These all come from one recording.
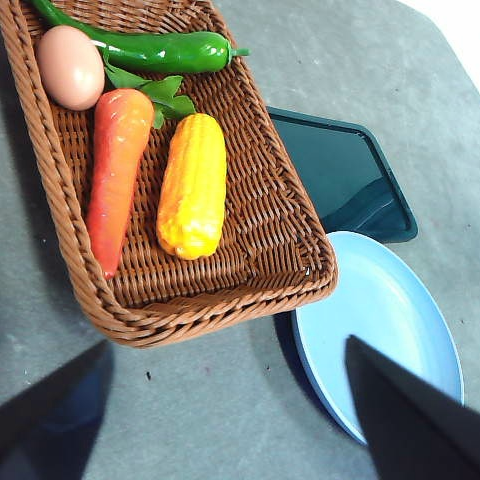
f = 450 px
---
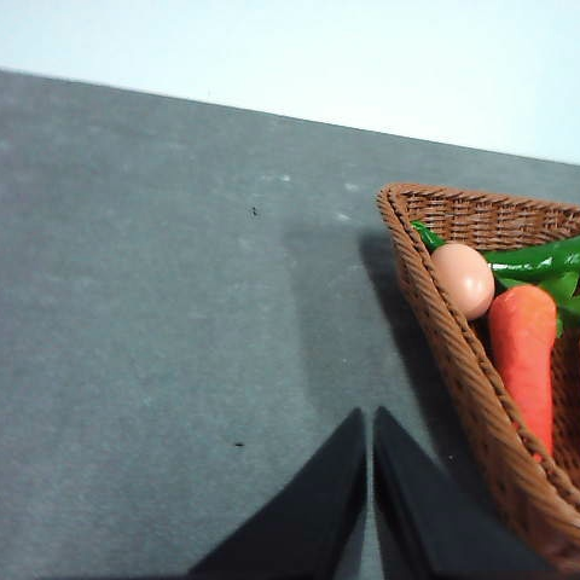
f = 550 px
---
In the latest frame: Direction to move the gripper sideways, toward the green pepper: right.
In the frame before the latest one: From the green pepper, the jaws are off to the right as seen in the photo.
